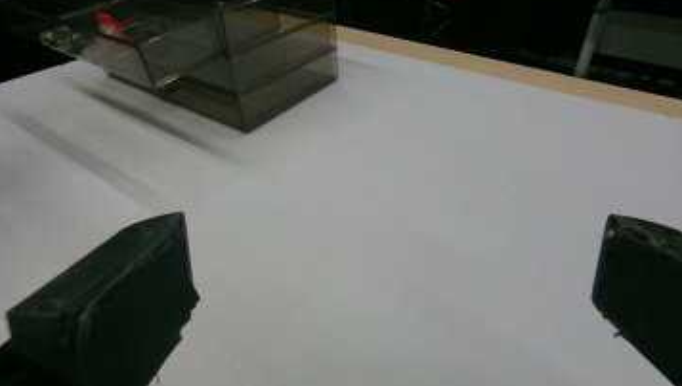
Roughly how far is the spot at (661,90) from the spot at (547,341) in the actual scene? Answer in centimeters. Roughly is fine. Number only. 195
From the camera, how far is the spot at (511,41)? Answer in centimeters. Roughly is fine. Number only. 169
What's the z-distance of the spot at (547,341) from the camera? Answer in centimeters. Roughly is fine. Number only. 19
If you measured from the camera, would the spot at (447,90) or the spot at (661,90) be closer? spot at (447,90)
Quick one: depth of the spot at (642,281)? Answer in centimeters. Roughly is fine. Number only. 7
